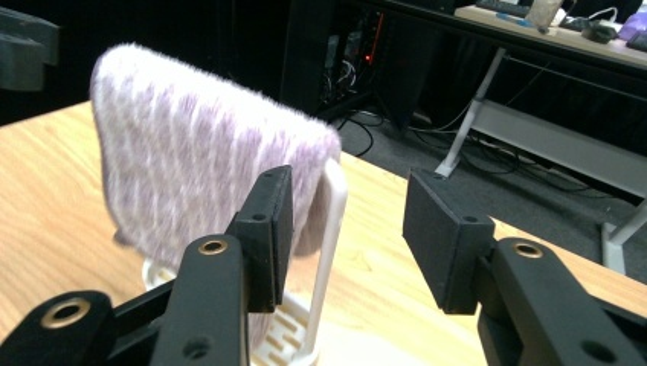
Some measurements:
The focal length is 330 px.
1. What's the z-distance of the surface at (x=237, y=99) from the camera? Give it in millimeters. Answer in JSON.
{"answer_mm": 155}
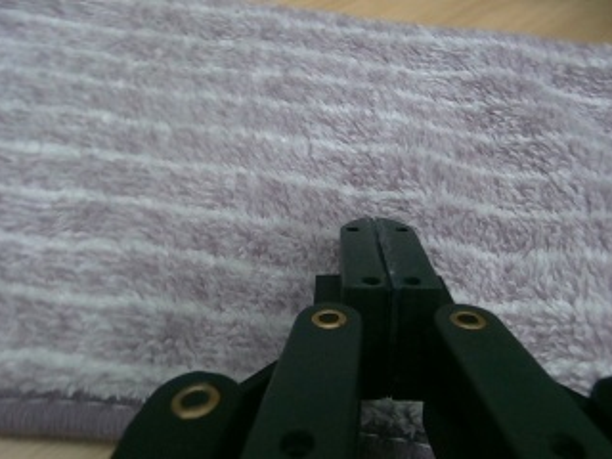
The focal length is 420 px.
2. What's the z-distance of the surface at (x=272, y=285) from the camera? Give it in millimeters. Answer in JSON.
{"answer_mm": 136}
